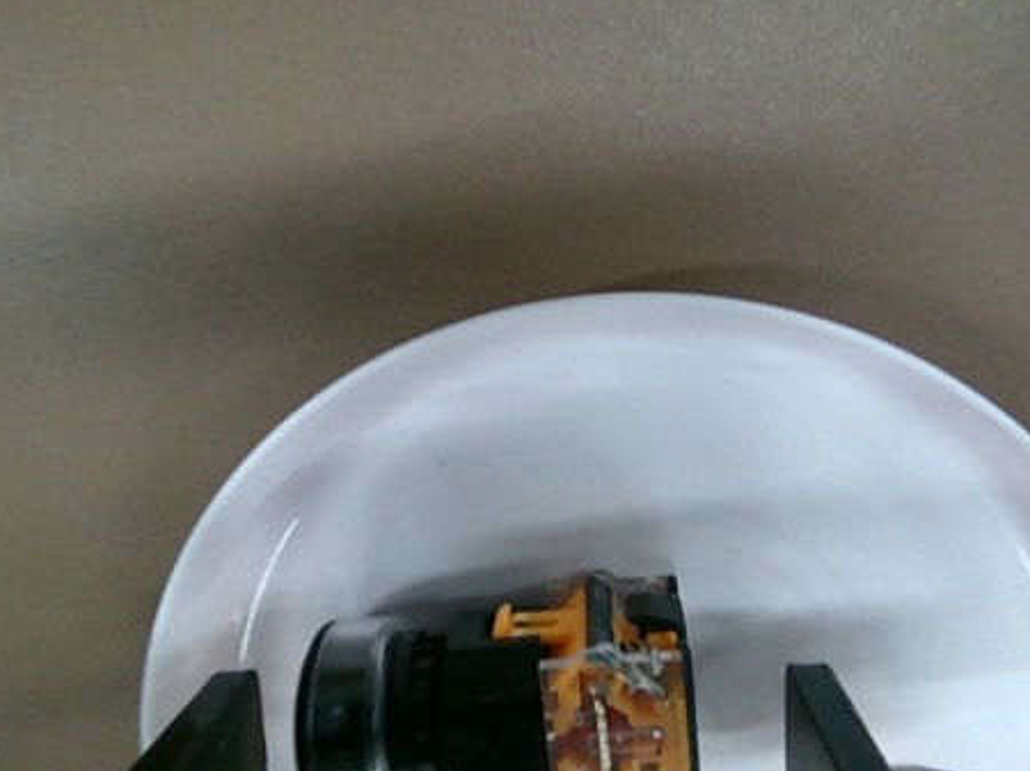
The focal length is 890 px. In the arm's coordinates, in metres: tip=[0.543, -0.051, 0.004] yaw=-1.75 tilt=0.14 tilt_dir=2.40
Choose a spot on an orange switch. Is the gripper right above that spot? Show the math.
Orange switch: pixel (509, 712)
Where the gripper would land: (523, 682)
Offset right in the picture ≈ 0.000 m
Offset up in the picture ≈ 0.005 m, ignoring height (the point only appears below the landing spot because of the viewpoint)
Picture right, in the arm's axes = (cos(yaw), sin(yaw)) = (cos(-1.75), sin(-1.75)) = (-0.178, -0.984)
Picture up, in the arm's axes = (-sin(yaw), cos(yaw)) = (0.984, -0.178)
Move = offset right × picture right + offset up × picture up = 0.000 × (-0.178, -0.984) + 0.005 × (0.984, -0.178) = (0.005, -0.001) m
Target = tip + move = (0.543, -0.051) + (0.005, -0.001) = (0.548, -0.052) m
Distance to move = √(0.005² + (-0.001)²) = 0.005 m
Lined up (within 0.02 m)? 0.005 < 0.02, so yes
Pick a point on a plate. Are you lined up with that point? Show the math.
Plate: pixel (806, 472)
Where the gripper would land: (523, 682)
Offset right in the picture ≈ 0.052 m
Offset up in the picture ≈ 0.039 m
Picture right, in the arm's axes = (cos(yaw), sin(yaw)) = (cos(-1.75), sin(-1.75)) = (-0.178, -0.984)
Picture up, in the arm's axes = (-sin(yaw), cos(yaw)) = (0.984, -0.178)
Move = offset right × picture right + offset up × picture up = 0.052 × (-0.178, -0.984) + 0.039 × (0.984, -0.178) = (0.029, -0.058) m
Target = tip + move = (0.543, -0.051) + (0.029, -0.058) = (0.572, -0.109) m
Distance to move = √(0.029² + (-0.058)²) = 0.065 m
Lined up (within 0.02 m)? 0.065 ≥ 0.02, so no
